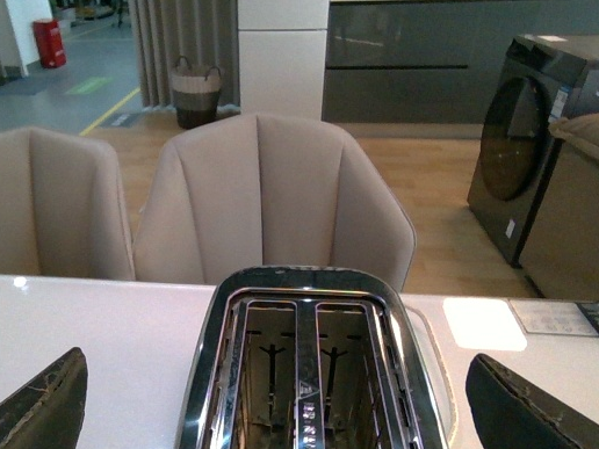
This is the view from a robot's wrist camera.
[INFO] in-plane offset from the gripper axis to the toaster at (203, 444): left by 1.1 in / down by 5.8 in
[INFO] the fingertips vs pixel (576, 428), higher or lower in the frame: higher
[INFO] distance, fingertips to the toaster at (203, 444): 7.0 in
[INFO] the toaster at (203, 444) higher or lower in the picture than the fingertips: lower
